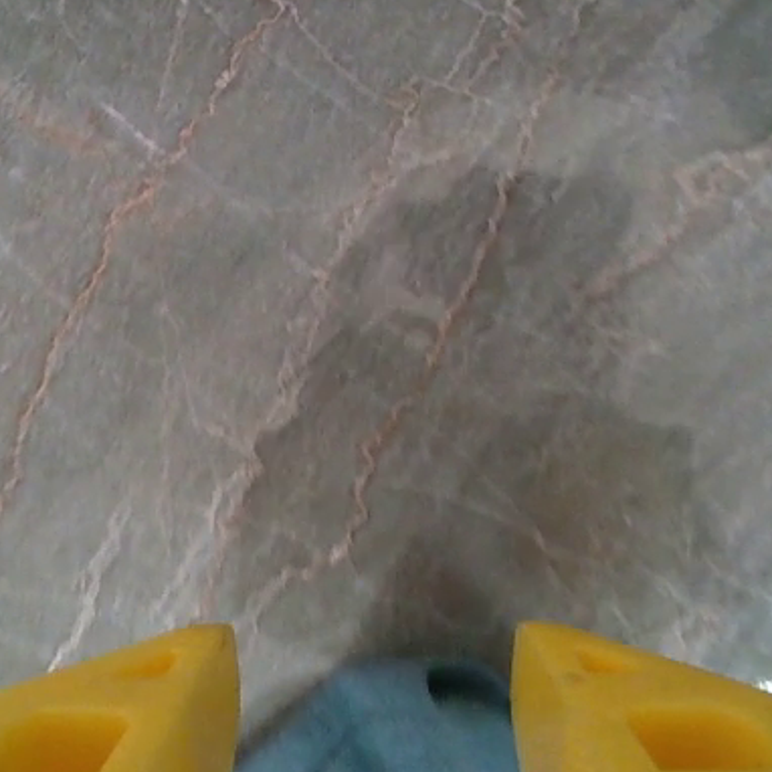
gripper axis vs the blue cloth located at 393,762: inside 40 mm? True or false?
true
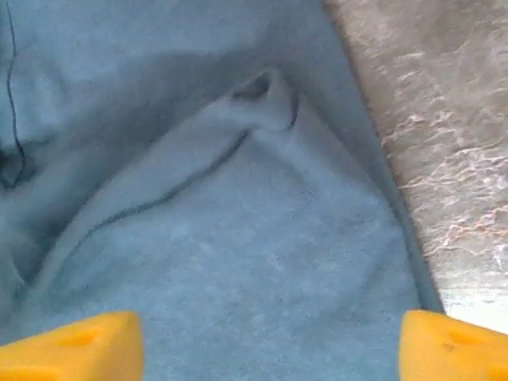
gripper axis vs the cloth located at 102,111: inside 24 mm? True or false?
false
